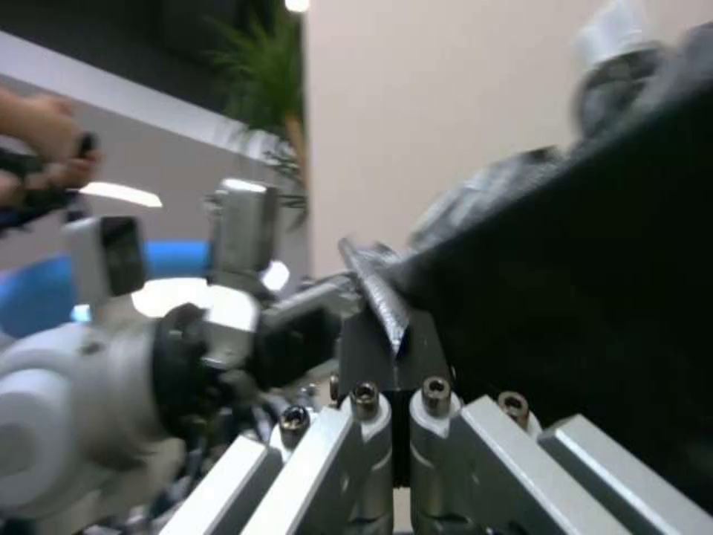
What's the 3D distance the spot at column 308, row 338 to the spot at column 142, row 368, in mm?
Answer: 98 mm
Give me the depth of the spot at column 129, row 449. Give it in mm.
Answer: 217 mm
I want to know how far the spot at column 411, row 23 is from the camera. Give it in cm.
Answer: 54.9 cm
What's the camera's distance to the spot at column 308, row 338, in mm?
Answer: 201 mm
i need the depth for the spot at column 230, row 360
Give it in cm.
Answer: 19.7 cm
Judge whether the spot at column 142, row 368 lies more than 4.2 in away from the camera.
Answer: Yep
